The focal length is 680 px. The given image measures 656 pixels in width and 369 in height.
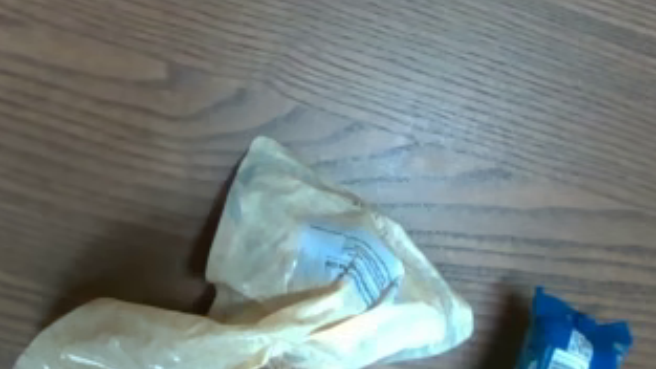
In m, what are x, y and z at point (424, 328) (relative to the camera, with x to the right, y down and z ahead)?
(0.046, 0.070, 0.327)

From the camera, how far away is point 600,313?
0.377m

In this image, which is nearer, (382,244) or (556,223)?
(382,244)

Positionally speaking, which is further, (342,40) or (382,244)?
(342,40)

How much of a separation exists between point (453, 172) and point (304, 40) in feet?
0.340

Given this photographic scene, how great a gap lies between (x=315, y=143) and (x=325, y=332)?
102mm

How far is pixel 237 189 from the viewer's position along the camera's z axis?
0.337 m

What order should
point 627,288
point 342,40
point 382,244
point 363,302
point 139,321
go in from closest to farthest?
point 139,321 < point 363,302 < point 382,244 < point 342,40 < point 627,288

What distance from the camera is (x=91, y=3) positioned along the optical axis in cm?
33.7

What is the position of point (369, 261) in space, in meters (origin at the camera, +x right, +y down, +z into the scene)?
(0.019, 0.035, 0.312)

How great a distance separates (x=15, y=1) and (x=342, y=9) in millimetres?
161

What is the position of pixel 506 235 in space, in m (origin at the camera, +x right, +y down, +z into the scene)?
(0.096, 0.028, 0.369)

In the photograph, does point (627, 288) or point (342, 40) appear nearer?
point (342, 40)

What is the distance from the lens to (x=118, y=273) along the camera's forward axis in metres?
0.340

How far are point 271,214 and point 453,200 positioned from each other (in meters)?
0.101

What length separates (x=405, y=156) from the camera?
360mm

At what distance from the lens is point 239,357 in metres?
0.282

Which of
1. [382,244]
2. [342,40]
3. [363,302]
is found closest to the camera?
[363,302]

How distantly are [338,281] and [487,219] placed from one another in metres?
0.107

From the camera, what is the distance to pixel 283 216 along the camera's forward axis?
0.327m

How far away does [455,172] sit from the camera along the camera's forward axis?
0.364 m

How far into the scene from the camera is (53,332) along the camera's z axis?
0.952 ft

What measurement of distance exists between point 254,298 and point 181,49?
0.426ft
